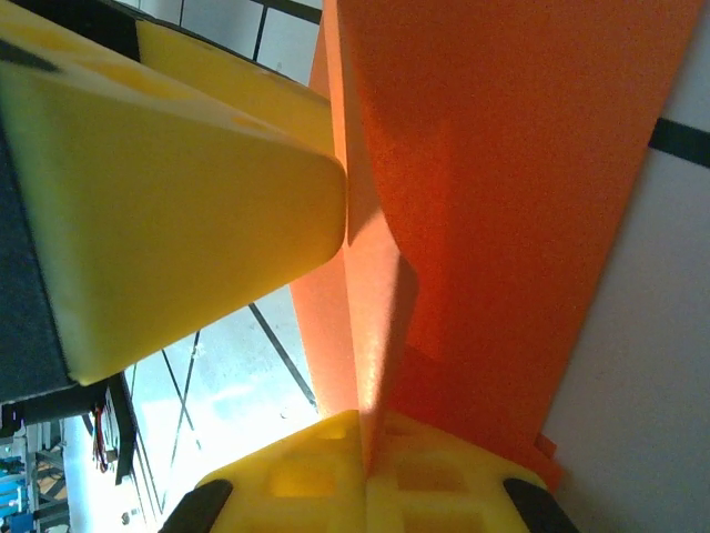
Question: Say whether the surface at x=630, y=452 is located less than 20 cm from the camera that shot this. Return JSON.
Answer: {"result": true}

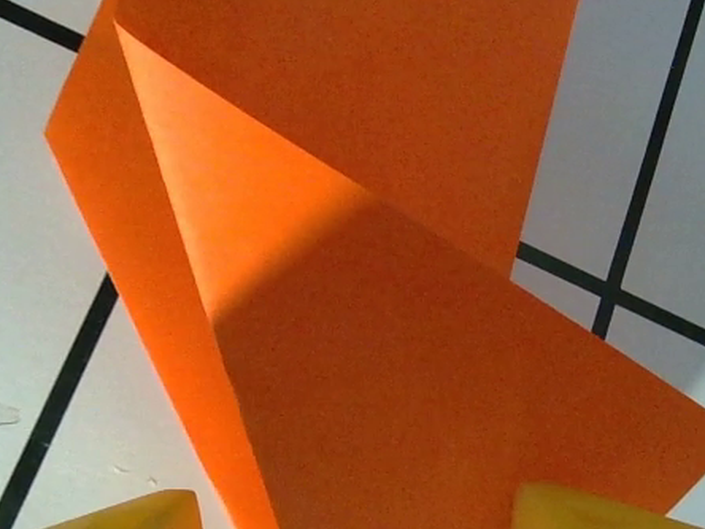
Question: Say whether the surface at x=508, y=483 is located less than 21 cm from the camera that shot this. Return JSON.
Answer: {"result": true}

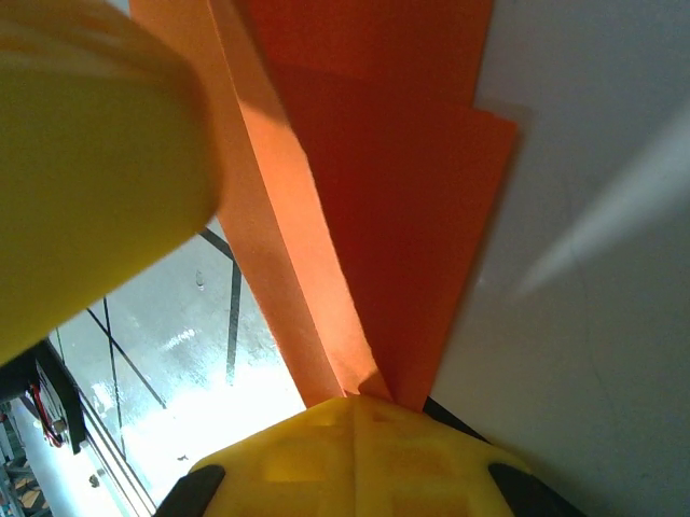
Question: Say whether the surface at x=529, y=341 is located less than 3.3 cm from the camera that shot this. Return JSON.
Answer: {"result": false}

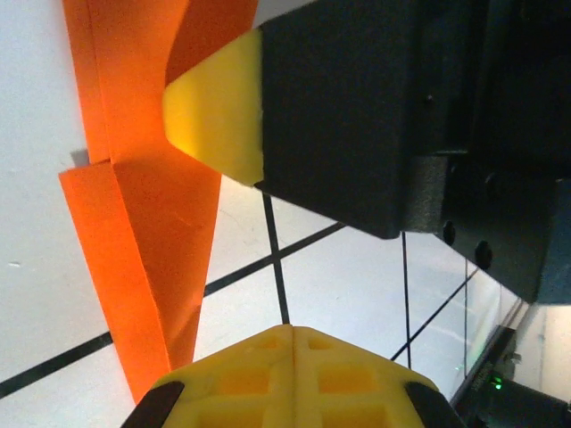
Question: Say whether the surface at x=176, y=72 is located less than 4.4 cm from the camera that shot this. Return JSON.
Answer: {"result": false}

